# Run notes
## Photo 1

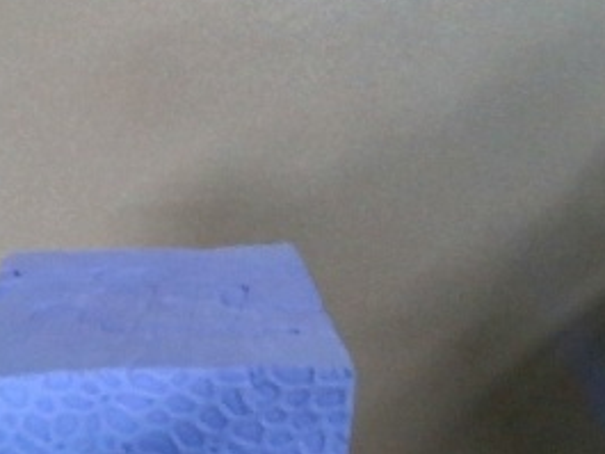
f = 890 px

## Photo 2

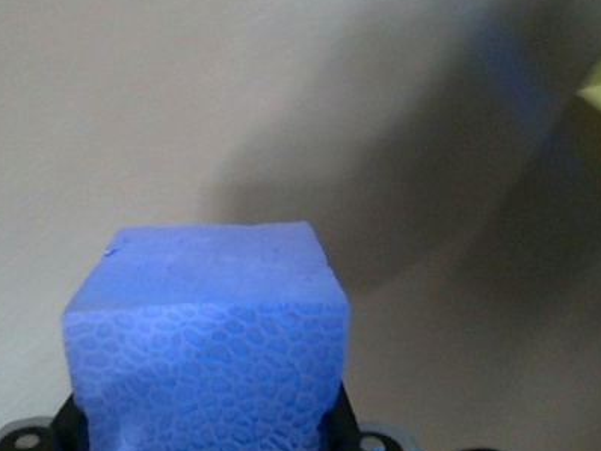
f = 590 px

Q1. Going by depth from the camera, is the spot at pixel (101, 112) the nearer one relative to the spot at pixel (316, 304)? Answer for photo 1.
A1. No

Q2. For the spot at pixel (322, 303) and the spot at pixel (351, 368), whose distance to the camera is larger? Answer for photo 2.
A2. I think the spot at pixel (351, 368).

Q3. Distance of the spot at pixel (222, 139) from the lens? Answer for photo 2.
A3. Roughly 0.236 metres from the viewpoint.

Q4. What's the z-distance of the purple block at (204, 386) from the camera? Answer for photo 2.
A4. 0.126 metres, roughly.

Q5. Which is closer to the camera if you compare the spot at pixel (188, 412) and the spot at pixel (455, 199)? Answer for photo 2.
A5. It's the spot at pixel (188, 412).

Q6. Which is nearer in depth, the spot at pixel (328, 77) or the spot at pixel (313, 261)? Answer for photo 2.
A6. The spot at pixel (313, 261) is closest.

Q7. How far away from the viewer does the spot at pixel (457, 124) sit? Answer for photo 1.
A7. Roughly 0.274 metres from the viewpoint.

